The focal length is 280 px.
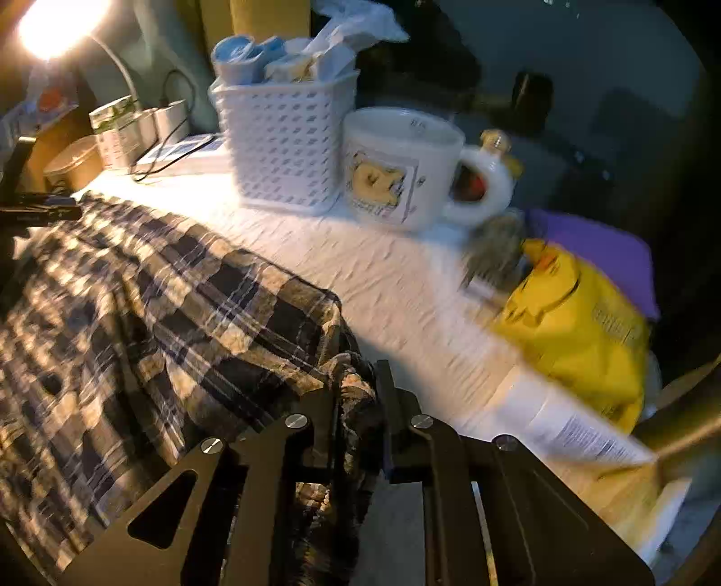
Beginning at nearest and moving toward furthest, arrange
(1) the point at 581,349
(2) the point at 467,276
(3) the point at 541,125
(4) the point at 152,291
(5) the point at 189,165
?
(1) the point at 581,349 → (4) the point at 152,291 → (2) the point at 467,276 → (5) the point at 189,165 → (3) the point at 541,125

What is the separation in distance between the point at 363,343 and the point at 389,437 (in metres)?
0.091

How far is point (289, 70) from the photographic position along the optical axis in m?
0.135

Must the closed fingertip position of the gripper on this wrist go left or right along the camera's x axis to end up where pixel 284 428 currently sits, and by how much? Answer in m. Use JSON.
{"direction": "left", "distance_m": 0.022}

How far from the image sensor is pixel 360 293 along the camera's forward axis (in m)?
0.184

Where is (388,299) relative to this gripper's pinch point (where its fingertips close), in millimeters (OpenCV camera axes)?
(21, -36, 53)

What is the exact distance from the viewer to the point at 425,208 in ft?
0.662

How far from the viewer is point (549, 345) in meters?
0.115

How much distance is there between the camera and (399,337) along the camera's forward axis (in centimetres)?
16.5

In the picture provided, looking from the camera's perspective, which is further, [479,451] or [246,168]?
[246,168]

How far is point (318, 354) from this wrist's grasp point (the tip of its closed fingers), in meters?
0.022

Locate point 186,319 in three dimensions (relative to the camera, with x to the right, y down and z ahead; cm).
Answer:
(-9.7, 1.2, 14.0)

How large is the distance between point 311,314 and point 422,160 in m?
0.127

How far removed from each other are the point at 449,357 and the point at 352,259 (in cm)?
9.6

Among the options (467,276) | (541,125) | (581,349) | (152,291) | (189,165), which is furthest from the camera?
(541,125)

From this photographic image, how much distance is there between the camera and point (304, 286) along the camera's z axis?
160 mm

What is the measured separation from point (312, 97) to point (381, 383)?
6.95 inches

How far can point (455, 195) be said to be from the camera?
21.4 centimetres

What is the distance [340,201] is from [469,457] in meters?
0.220

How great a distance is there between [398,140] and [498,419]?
186 mm

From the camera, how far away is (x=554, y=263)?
0.131 m

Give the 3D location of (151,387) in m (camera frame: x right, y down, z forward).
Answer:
(-0.119, 0.053, 0.125)

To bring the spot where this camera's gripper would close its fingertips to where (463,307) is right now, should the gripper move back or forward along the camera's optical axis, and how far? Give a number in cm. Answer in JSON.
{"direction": "forward", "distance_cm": 5.0}

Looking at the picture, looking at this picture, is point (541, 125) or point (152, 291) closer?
point (152, 291)

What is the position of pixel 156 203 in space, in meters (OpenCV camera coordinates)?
(-0.217, -0.103, 0.235)

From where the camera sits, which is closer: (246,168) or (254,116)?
(254,116)

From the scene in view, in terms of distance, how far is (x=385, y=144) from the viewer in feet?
0.552
